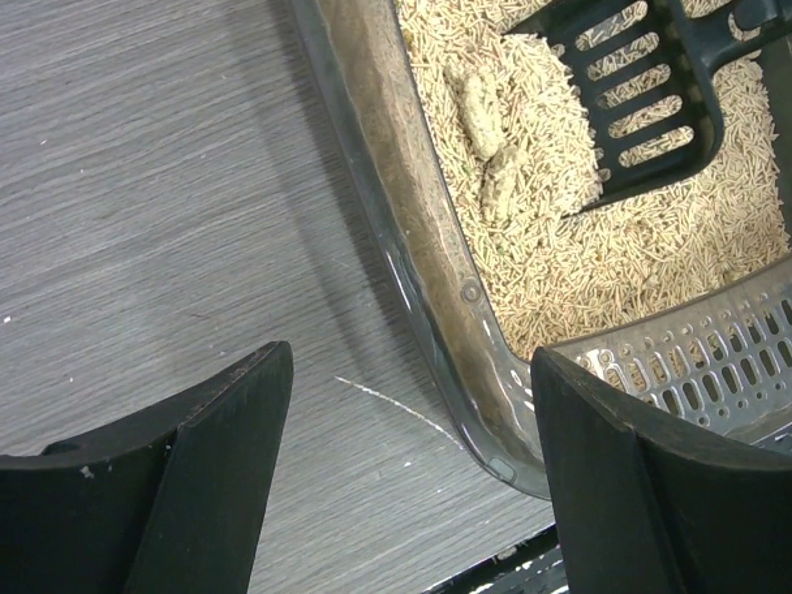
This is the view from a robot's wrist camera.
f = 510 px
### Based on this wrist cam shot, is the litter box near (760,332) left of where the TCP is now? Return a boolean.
False

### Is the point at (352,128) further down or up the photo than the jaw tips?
Up.

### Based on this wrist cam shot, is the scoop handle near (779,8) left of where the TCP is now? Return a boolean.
False

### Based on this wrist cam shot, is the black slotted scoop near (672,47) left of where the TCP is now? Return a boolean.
False

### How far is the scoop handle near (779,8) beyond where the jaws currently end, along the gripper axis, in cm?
14.0 centimeters.

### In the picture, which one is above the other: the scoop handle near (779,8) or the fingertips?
The scoop handle near (779,8).

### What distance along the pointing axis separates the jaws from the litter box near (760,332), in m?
0.050 meters.

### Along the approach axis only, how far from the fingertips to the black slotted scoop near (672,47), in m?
0.145 meters.

